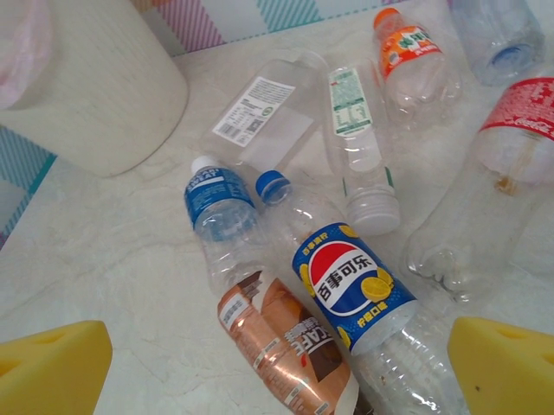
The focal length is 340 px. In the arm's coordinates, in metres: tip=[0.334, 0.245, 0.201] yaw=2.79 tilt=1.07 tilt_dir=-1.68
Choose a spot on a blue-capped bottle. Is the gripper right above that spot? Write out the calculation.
Blue-capped bottle: at (395, 339)
Spot straight below the gripper: (373, 381)
Error right in the picture ≈ 0.018 m
Error up in the picture ≈ 0.020 m
Picture right, in the arm's axes = (cos(yaw), sin(yaw)) = (cos(2.79), sin(2.79)) = (-0.939, 0.344)
Picture up, in the arm's axes = (-sin(yaw), cos(yaw)) = (-0.344, -0.939)
Move = error right × picture right + error up × picture up = 0.018 × (-0.939, 0.344) + 0.020 × (-0.344, -0.939) = (-0.024, -0.013) m
New position = tip + move = (0.334, 0.245) + (-0.024, -0.013) = (0.310, 0.232) m
Length of the move = √((-0.024)² + (-0.013)²) = 0.027 m
Lined up (within 0.02 m)? 0.027 ≥ 0.02, so no
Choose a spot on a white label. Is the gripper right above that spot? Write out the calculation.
White label: at (239, 125)
Spot straight below the gripper: (373, 381)
Error right in the picture ≈ -0.101 m
Error up in the picture ≈ 0.249 m
Picture right, in the arm's axes = (cos(yaw), sin(yaw)) = (cos(2.79), sin(2.79)) = (-0.939, 0.344)
Picture up, in the arm's axes = (-sin(yaw), cos(yaw)) = (-0.344, -0.939)
Move = error right × picture right + error up × picture up = -0.101 × (-0.939, 0.344) + 0.249 × (-0.344, -0.939) = (0.009, -0.269) m
New position = tip + move = (0.334, 0.245) + (0.009, -0.269) = (0.343, -0.024) m
Length of the move = √(0.009² + (-0.269)²) = 0.269 m
Lined up (within 0.02 m)? 0.269 ≥ 0.02, so no
